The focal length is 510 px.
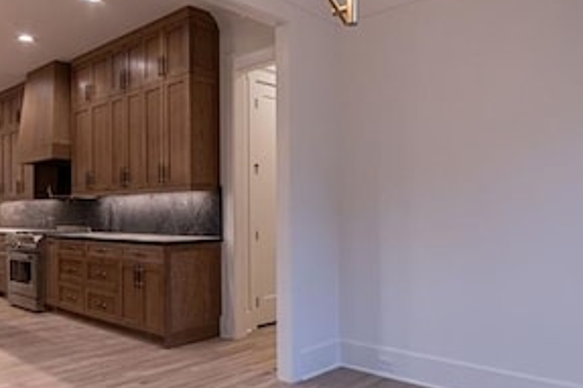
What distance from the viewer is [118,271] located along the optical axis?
4.97 meters

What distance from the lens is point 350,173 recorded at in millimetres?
3932

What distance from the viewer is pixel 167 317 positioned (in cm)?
439

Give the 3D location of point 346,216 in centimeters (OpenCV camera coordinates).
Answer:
(43, 18, 394)

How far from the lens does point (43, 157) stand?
251 inches

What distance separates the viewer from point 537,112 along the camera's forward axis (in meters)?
3.03

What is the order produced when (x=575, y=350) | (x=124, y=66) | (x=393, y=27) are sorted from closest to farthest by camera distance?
(x=575, y=350) < (x=393, y=27) < (x=124, y=66)

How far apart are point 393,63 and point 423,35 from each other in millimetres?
287

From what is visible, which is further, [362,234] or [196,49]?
[196,49]

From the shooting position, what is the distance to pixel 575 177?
114 inches

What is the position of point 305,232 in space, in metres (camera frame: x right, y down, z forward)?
(0.11, 0.29, 3.70)

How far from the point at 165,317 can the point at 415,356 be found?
2.16 meters

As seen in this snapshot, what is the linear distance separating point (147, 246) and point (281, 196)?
63.3 inches

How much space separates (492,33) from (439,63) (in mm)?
382

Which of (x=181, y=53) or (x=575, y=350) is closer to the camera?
(x=575, y=350)

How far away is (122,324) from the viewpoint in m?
4.89

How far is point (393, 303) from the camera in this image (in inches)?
144

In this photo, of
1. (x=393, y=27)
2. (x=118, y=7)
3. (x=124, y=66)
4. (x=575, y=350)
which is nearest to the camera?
(x=575, y=350)

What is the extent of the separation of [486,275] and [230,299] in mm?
2442

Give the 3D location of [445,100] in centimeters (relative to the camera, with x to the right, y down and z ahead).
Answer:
(105, -63, 343)

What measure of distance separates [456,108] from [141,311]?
3247 mm

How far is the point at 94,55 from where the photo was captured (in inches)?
231
